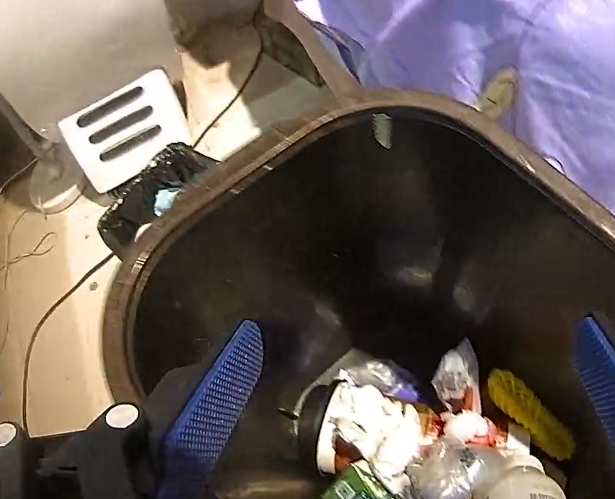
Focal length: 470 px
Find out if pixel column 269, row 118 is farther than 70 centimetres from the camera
yes
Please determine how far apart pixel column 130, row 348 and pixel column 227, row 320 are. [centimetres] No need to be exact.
9
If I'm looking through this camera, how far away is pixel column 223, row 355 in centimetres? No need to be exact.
10
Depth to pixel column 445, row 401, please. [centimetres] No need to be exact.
33
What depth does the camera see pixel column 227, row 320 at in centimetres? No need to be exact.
27
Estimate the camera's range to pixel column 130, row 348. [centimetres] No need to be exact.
19
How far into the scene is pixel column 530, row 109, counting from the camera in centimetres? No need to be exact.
24
